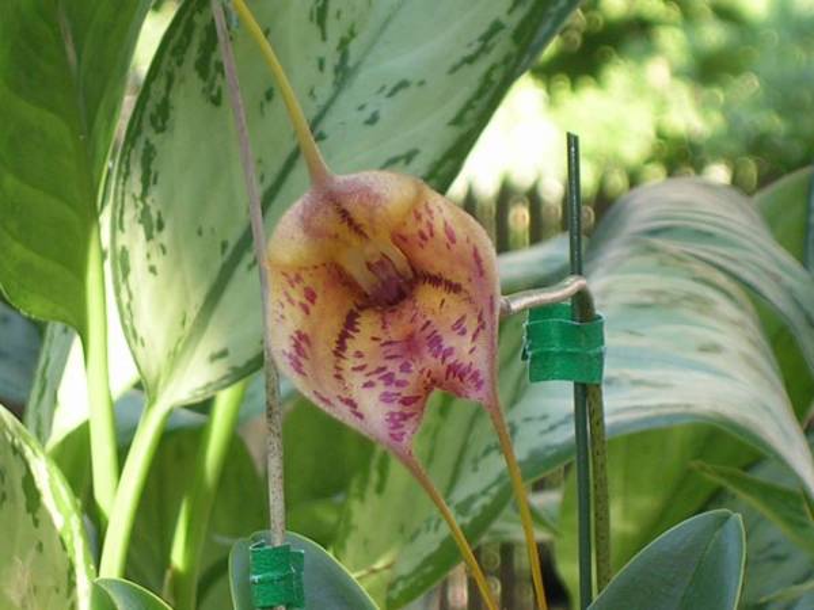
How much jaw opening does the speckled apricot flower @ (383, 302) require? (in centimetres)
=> The width of the speckled apricot flower @ (383, 302) is 4.1 centimetres.
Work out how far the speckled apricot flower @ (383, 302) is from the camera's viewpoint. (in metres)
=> From the viewpoint of this photo, the speckled apricot flower @ (383, 302) is 0.383 metres away.
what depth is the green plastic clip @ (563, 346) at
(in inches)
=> From the viewpoint of this photo, the green plastic clip @ (563, 346) is 16.2 inches away.
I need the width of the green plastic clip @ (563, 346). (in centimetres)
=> The width across the green plastic clip @ (563, 346) works out to 1.3 centimetres.
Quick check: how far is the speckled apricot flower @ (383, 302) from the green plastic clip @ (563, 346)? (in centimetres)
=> Between the speckled apricot flower @ (383, 302) and the green plastic clip @ (563, 346), the distance is 4.6 centimetres.
